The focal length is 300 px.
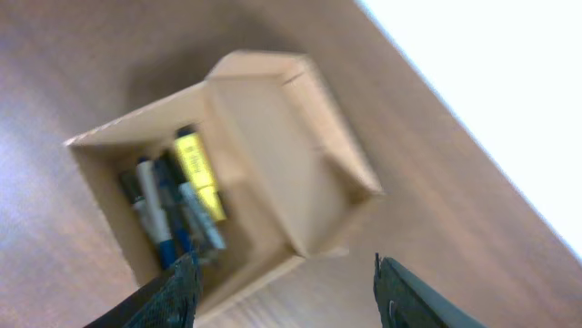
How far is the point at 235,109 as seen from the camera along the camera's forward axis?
30.2cm

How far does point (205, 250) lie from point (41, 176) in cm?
20.6

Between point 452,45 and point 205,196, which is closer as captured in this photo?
point 205,196

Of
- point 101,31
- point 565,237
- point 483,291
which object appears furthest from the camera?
point 565,237

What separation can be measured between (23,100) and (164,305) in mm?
403

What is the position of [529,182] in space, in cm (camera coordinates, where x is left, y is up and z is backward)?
(-36.4, -3.0, -44.0)

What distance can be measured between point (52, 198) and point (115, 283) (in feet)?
0.397

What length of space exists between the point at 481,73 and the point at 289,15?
27.2 centimetres

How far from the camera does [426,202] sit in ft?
1.398

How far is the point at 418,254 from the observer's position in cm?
41.3

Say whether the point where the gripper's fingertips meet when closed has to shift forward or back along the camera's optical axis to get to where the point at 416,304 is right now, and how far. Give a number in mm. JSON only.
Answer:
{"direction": "back", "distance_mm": 28}

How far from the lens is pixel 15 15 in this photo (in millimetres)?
351

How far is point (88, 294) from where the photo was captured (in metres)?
0.327

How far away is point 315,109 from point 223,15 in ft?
0.597

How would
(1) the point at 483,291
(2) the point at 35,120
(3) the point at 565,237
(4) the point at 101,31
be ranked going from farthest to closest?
(3) the point at 565,237
(1) the point at 483,291
(4) the point at 101,31
(2) the point at 35,120

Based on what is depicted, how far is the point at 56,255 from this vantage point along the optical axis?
326 millimetres

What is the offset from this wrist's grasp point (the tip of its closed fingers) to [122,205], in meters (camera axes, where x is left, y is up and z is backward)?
(0.173, -0.009, -0.211)

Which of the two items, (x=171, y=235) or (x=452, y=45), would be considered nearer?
(x=171, y=235)

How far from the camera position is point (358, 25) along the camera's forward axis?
445 millimetres

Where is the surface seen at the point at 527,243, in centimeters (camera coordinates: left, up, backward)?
(-37.0, -12.5, -45.2)

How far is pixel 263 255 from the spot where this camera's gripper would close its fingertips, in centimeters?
28.8

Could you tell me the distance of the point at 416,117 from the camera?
0.442 m

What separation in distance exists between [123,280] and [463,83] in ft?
1.667

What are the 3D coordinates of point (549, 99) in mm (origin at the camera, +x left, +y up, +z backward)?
(-307, 74, -343)

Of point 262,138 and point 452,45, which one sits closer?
point 262,138

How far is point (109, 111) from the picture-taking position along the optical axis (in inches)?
14.05

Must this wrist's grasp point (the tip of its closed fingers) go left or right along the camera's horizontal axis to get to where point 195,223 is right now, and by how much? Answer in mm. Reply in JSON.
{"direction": "left", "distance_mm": 107}
